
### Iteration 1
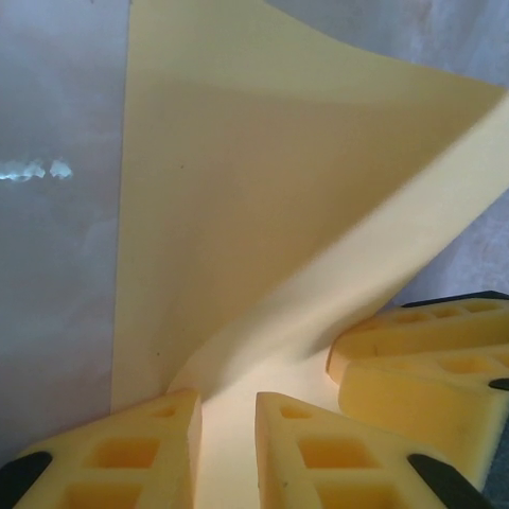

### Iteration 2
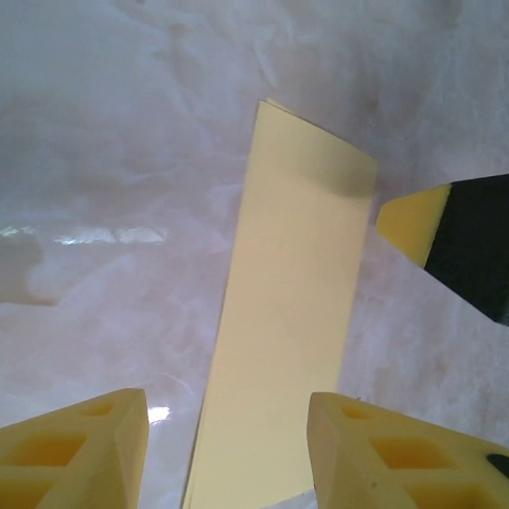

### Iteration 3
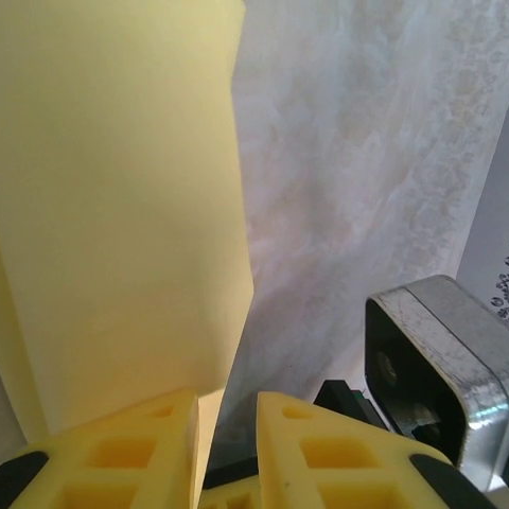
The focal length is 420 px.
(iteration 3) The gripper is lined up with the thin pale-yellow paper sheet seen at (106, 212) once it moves 2.3 centimetres left and 4.5 centimetres up.
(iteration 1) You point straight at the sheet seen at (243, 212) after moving 0.3 centimetres right and 4.1 centimetres up.
